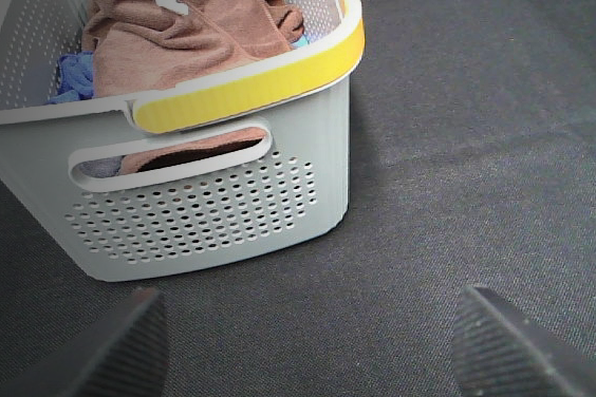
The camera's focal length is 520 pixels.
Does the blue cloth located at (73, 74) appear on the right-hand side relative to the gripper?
No
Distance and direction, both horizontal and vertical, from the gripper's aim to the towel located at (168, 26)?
Left by 124 mm and up by 40 mm
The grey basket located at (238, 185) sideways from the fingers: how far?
Left by 45 mm
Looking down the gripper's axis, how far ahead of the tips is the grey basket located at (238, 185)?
About 232 mm
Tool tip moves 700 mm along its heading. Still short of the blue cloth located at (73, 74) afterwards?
No
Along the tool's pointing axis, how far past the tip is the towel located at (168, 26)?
About 406 mm
